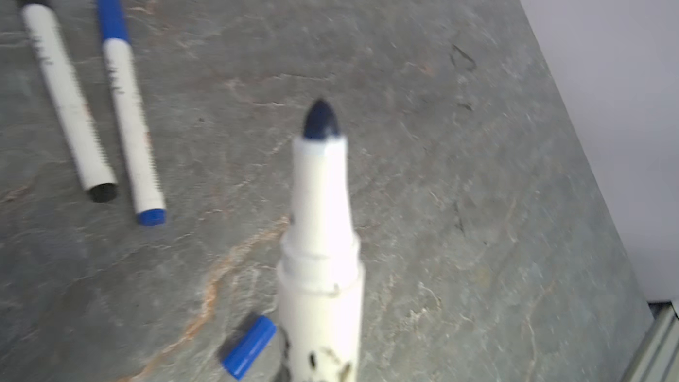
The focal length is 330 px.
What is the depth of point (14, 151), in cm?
16.6
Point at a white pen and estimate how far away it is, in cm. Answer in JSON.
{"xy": [320, 270], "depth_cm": 4.9}
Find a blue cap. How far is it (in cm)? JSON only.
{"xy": [239, 359], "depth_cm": 18.3}
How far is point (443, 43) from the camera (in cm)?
38.3
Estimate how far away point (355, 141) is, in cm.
27.9
